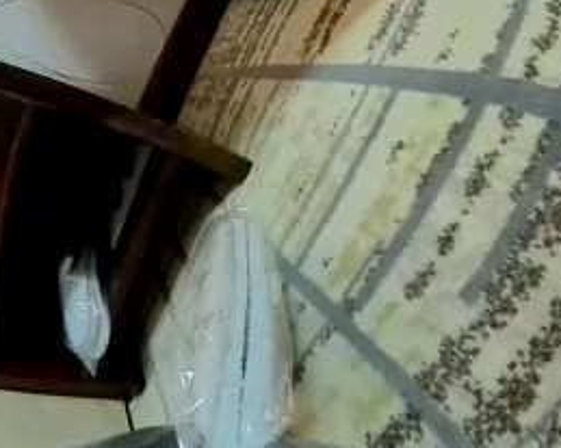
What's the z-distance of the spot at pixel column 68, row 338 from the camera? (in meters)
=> 0.435
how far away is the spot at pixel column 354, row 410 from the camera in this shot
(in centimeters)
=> 24.1
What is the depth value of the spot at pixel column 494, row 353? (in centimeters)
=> 18.3
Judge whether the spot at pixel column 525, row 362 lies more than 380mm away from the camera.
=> no
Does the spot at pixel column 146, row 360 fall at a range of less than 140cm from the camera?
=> yes
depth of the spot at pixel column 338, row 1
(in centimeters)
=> 43.9
